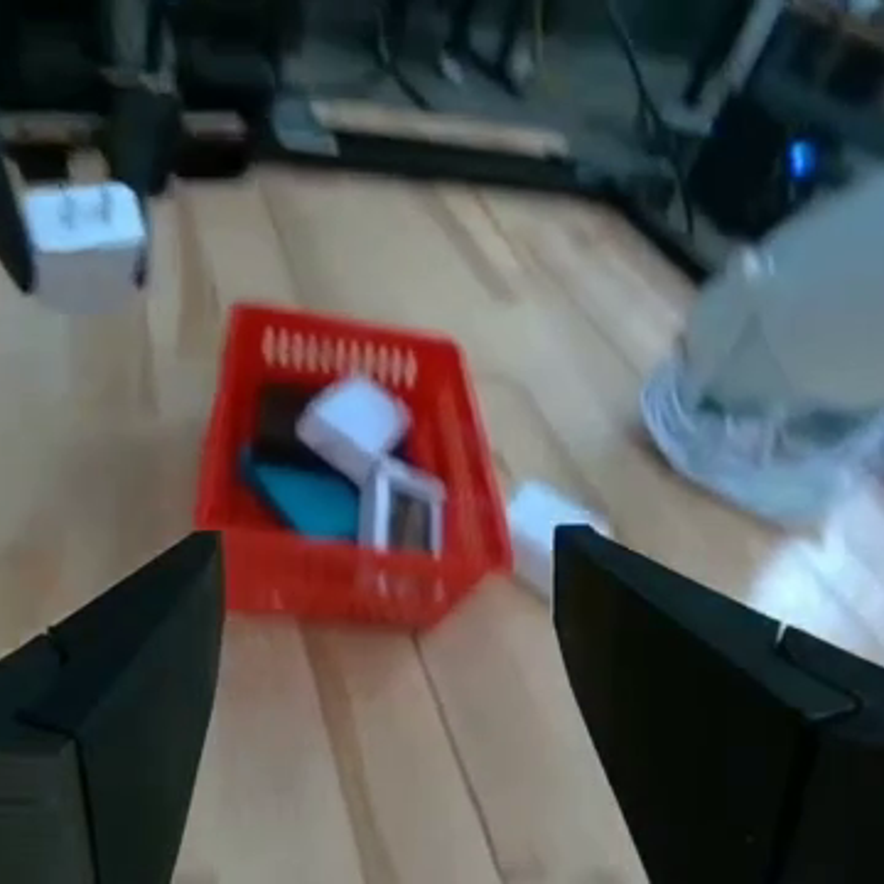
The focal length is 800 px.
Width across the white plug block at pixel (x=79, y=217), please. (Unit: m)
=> Roughly 0.037 m
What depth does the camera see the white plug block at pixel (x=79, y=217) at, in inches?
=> Roughly 10.5 in
